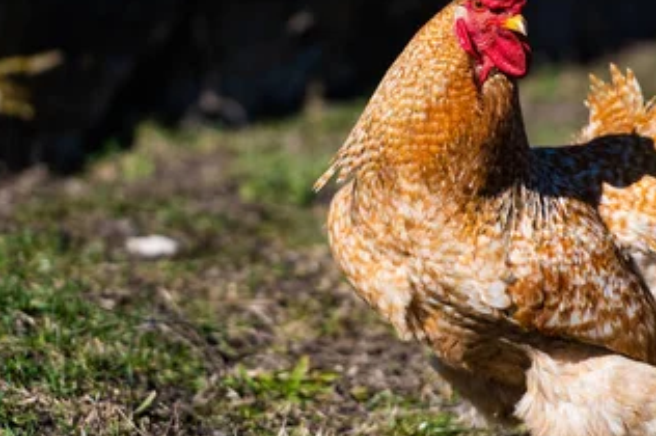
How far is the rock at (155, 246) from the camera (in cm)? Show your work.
Endpoints: (124, 246), (179, 246)
Physical span ~ 22.0 cm
Apparent span = 179 - 124 = 55 px
Focal length ~ 1470 px
Distance = focal length * physical span / apparent span = 1470 * 22.0 / 55 = 588.0 cm
